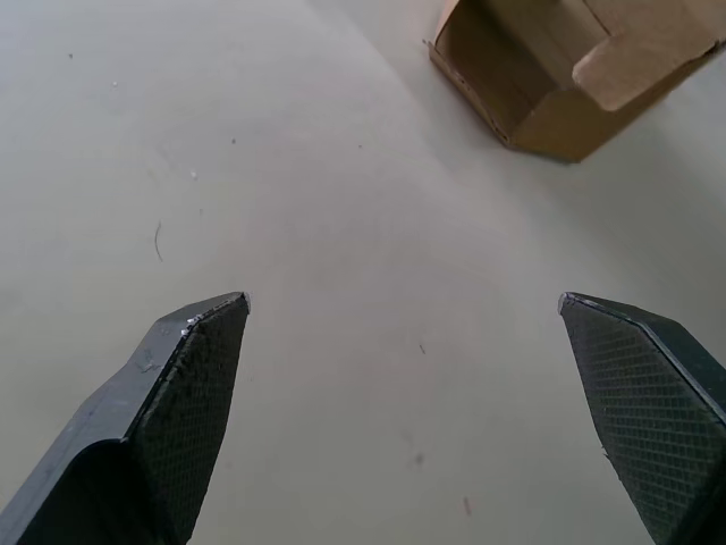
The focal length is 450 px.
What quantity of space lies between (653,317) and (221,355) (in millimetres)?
79

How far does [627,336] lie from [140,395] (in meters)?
0.080

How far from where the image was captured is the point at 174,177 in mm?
140

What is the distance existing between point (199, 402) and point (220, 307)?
18 millimetres

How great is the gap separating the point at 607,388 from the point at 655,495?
0.78 inches

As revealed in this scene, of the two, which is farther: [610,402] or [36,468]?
[610,402]

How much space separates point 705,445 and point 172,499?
0.251 ft

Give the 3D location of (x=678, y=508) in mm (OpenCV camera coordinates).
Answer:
(46, 35, 63)

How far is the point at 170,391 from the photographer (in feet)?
0.215

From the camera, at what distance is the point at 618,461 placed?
0.082 meters

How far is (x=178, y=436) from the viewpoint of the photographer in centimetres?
6.8

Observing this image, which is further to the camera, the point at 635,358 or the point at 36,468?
the point at 635,358

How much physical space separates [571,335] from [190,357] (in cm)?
8.3

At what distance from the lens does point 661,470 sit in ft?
0.221

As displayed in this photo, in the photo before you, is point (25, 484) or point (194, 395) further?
point (194, 395)

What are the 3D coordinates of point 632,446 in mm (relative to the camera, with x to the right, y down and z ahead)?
(46, 30, 75)

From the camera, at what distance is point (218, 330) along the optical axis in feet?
0.272

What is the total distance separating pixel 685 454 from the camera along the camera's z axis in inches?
2.48

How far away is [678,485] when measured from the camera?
0.209ft

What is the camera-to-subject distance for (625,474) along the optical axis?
7.9 cm

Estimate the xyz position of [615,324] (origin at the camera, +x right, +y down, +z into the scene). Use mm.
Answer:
(47, 10, 83)
